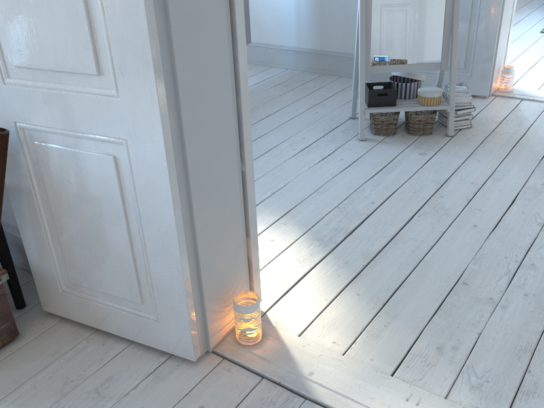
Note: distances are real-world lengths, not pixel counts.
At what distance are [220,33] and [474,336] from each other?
1270 millimetres

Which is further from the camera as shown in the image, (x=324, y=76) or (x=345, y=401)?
(x=324, y=76)

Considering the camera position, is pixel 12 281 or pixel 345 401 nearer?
pixel 345 401

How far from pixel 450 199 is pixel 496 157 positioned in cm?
57

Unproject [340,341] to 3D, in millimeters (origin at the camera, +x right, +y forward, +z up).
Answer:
(228, 1943, -462)

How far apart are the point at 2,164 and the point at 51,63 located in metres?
0.38

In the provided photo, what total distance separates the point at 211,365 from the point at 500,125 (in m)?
2.55

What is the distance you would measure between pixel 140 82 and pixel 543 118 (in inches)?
118

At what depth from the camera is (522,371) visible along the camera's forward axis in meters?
1.80

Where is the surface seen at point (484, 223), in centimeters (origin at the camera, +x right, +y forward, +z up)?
(93, 258, -9)

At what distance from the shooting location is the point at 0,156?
1.69 meters

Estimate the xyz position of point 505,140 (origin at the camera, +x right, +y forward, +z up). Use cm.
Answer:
(133, 337, 36)

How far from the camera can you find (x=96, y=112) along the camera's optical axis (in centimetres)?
154

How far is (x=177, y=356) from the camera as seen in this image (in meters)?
1.90

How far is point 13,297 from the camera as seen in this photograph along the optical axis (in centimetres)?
213

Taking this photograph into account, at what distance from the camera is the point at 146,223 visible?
65.0 inches

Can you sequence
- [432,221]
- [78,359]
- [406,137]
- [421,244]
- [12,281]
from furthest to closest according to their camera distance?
[406,137]
[432,221]
[421,244]
[12,281]
[78,359]

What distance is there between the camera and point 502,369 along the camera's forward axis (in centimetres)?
180

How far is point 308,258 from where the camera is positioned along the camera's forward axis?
93.9 inches

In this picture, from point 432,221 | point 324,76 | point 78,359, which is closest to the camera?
point 78,359

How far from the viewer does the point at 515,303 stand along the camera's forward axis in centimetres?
208

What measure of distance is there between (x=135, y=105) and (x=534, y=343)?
145 centimetres

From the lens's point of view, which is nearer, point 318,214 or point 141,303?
point 141,303
